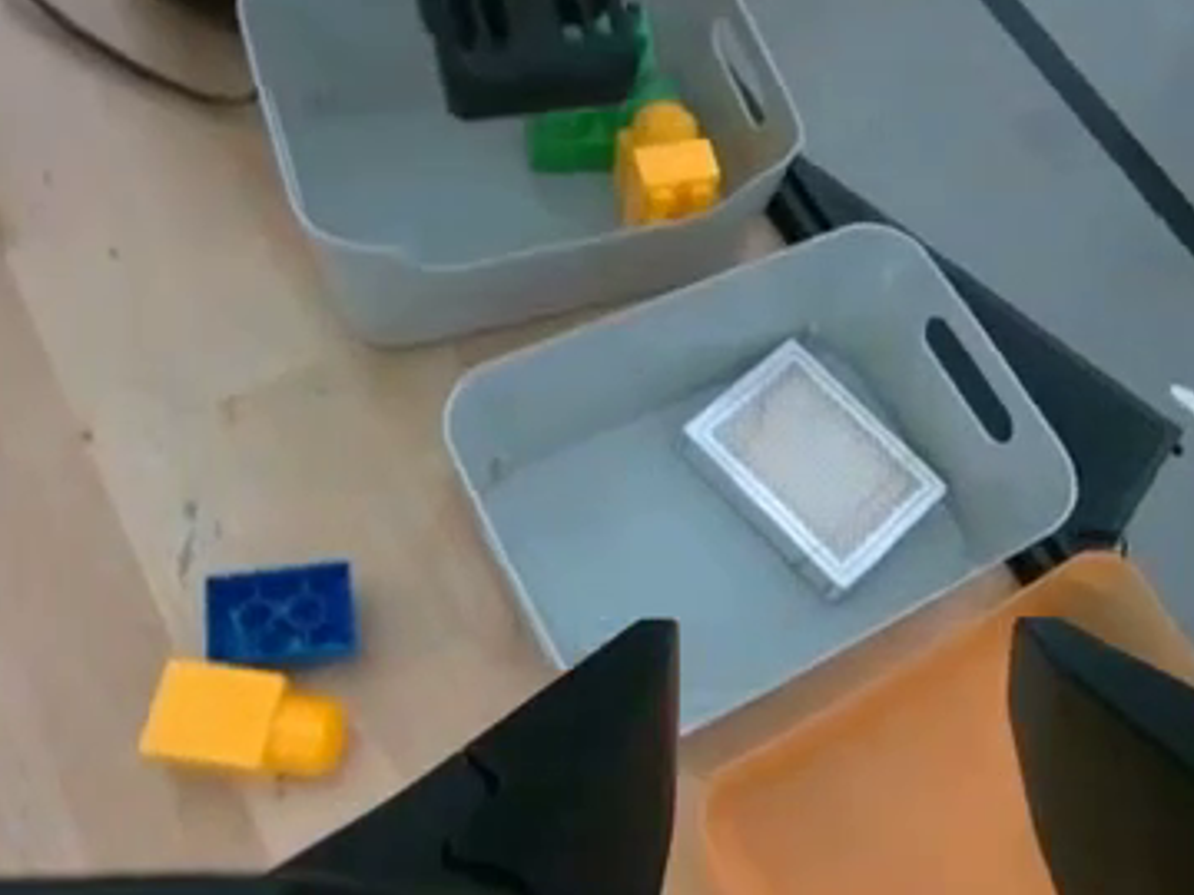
Question: What's the grasp width for the yellow block seen at (x=237, y=720) (cm)? A rough figure will do. Write numbers in words.
Answer: Three centimetres

Question: Next: overall length of the yellow block seen at (x=237, y=720). Measure in cm. A rough figure will do. Write numbers in words.
Answer: Six centimetres

Question: will need to grip the blue block seen at (x=280, y=614), how wide is it
Measure in cm. A rough figure will do. Write numbers in words.
Answer: Five centimetres

